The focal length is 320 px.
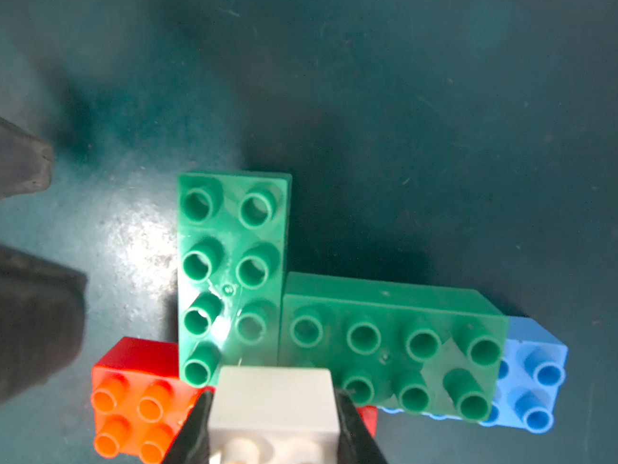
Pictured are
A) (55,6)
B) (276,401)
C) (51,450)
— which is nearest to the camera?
(276,401)

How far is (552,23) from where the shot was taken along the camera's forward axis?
123 mm

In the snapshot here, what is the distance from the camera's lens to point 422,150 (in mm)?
130

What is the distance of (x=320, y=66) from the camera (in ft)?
0.401

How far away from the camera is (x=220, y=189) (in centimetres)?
8.9

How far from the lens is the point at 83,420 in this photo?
152mm

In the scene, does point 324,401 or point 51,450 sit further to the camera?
point 51,450

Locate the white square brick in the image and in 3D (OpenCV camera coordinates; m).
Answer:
(274, 409), at (-0.008, 0.038, 0.074)

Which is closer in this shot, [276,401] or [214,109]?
[276,401]

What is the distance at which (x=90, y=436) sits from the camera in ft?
0.503

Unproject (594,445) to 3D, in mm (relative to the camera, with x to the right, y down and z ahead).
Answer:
(118, 84, 156)

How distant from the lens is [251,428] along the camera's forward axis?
0.069 m

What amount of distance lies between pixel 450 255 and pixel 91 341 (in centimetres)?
16.7

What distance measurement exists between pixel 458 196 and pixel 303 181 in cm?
5.9

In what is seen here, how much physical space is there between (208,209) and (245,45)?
0.220 feet

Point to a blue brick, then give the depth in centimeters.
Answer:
(532, 378), 11.8 centimeters

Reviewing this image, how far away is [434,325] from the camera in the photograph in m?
0.103

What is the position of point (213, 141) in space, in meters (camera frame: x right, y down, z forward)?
(-0.039, -0.035, 0.126)

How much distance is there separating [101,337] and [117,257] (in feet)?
0.130
